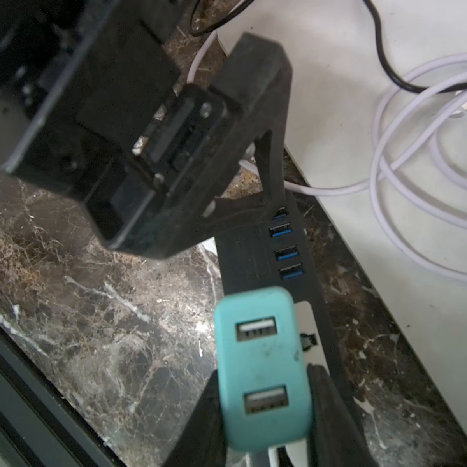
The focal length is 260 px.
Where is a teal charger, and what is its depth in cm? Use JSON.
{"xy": [264, 383], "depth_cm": 7.3}
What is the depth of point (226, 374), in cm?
7.3
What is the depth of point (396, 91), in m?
0.157
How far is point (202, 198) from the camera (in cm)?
7.7
